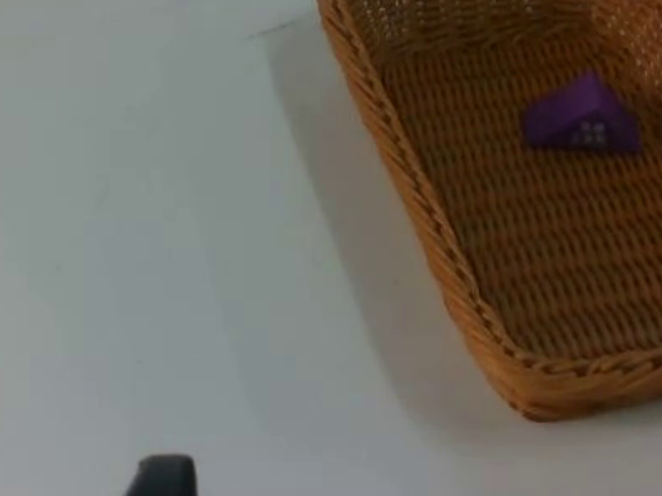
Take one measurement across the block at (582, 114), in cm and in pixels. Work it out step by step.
True span: about 4.1 cm
Edge pixels: (580, 149), (585, 73)
Apparent span = sqrt((585 - 580)^2 + (149 - 73)^2) = 76 px
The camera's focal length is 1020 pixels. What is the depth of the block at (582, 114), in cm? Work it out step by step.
Distance = focal length * true span / apparent span = 1020 * 4.1 / 76 = 55.0 cm
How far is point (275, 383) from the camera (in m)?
0.474
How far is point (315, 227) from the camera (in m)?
0.538
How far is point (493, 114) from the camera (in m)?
0.582
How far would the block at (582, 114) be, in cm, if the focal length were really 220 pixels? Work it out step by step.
Distance = focal length * true span / apparent span = 220 * 4.1 / 76 = 11.9 cm
